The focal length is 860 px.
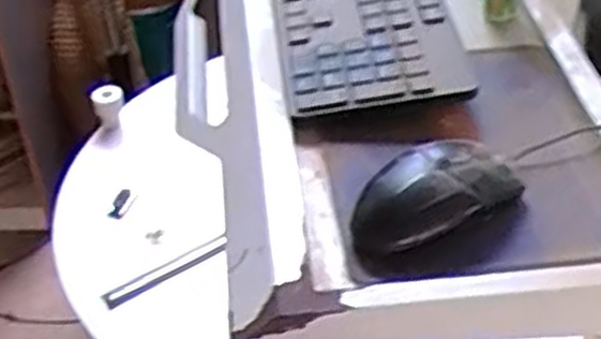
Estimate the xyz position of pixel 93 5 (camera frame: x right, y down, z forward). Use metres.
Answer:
(-0.447, -0.354, 1.847)

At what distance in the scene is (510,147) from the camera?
1.789 feet

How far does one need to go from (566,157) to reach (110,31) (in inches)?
59.23

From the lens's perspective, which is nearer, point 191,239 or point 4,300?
point 191,239

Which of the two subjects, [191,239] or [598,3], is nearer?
[598,3]

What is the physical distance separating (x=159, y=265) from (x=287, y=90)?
17.29 inches

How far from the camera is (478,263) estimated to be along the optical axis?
484 millimetres

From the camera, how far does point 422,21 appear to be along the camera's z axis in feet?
2.042

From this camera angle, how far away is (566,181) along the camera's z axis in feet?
1.745

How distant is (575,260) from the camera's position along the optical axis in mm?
480

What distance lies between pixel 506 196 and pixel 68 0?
4.926ft

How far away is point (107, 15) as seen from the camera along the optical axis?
1.855 m

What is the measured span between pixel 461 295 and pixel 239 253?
13.1cm

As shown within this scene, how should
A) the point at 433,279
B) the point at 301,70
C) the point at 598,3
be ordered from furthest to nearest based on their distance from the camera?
the point at 598,3
the point at 301,70
the point at 433,279

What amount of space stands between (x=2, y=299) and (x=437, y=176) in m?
1.733

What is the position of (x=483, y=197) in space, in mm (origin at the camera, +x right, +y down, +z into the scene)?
(104, 16, 485)

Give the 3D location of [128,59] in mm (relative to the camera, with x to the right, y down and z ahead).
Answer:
(-397, -253, 1969)

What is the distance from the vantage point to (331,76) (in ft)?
1.945

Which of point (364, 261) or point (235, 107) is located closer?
point (364, 261)

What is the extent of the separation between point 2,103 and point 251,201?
146.8 cm

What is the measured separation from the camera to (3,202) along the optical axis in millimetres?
2166

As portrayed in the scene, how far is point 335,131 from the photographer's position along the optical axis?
0.565m

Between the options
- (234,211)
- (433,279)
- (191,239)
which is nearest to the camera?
(433,279)
